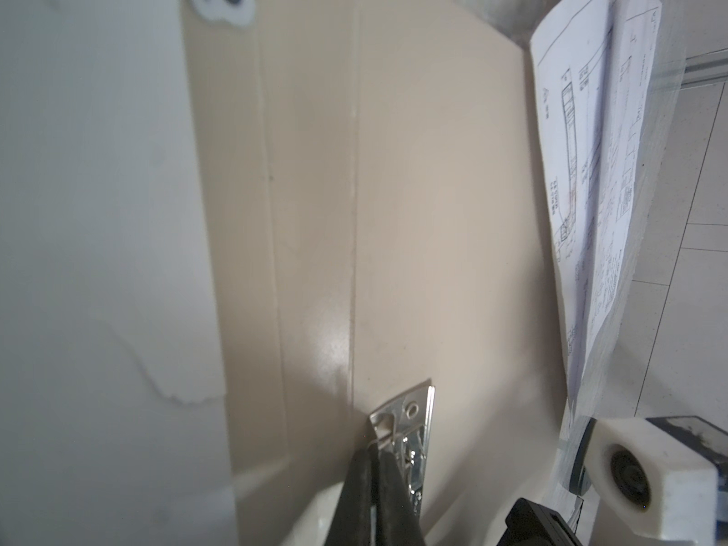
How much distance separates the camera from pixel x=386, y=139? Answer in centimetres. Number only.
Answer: 7.6
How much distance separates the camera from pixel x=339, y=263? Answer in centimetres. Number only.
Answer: 7.5
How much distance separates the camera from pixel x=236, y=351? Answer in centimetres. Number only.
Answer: 6.3
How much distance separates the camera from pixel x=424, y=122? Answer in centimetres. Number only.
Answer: 8.4
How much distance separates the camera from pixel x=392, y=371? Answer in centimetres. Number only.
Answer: 9.7
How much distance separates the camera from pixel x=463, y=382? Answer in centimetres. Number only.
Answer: 12.9
